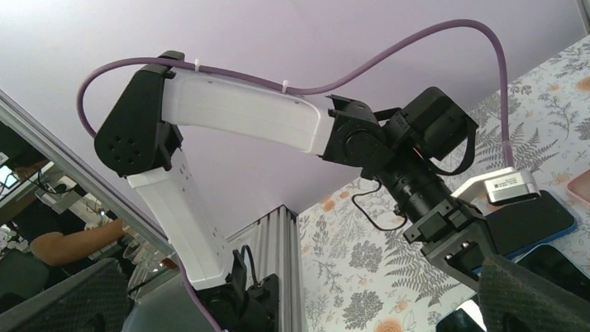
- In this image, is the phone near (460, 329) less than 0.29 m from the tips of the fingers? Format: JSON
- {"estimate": false}
